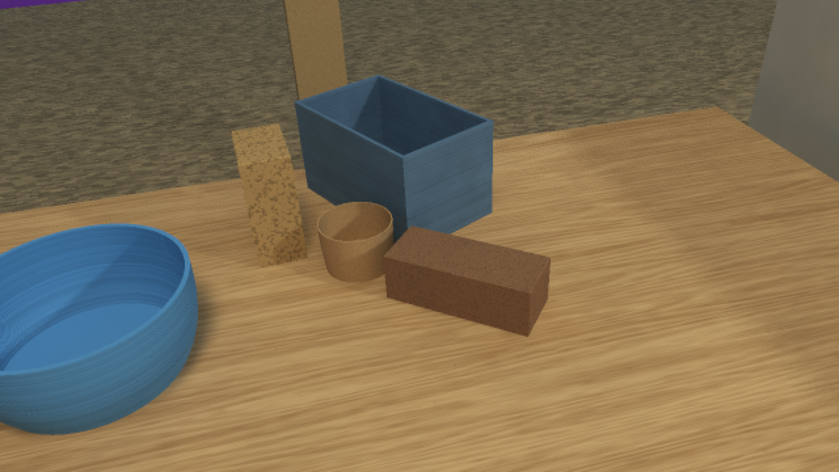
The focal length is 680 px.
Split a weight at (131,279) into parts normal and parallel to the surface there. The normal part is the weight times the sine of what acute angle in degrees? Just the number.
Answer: 18
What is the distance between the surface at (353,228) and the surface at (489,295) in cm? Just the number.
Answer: 15
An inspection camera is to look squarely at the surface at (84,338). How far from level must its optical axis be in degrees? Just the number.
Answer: 90
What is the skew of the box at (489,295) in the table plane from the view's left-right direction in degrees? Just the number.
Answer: 26
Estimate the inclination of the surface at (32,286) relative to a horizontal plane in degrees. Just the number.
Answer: 81
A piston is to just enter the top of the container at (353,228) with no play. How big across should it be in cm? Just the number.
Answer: 6
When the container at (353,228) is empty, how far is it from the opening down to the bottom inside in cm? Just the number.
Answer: 4
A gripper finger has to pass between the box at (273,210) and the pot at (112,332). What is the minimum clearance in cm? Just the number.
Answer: 6
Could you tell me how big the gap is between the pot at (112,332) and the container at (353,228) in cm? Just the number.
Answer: 10
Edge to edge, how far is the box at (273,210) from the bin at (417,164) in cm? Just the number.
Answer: 4
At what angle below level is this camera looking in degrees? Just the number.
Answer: 33
